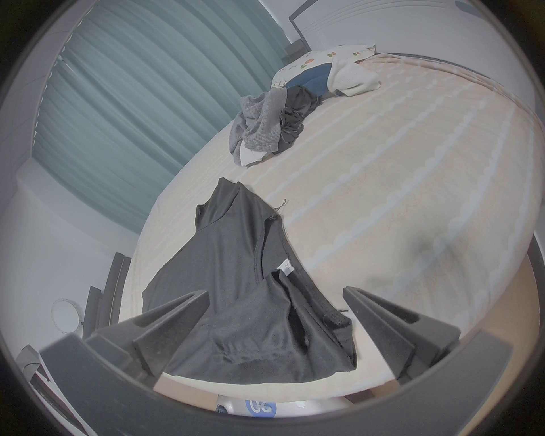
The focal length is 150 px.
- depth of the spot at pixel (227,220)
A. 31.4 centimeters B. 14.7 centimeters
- A.
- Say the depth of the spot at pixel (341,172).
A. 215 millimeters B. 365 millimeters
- A.
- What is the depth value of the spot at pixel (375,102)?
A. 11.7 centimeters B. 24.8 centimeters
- B.
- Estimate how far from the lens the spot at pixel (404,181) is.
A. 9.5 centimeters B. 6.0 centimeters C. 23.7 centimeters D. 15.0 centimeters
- D.
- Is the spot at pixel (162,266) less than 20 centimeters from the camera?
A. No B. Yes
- A.
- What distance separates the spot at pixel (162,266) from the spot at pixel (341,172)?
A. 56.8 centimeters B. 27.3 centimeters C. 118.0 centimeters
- A.
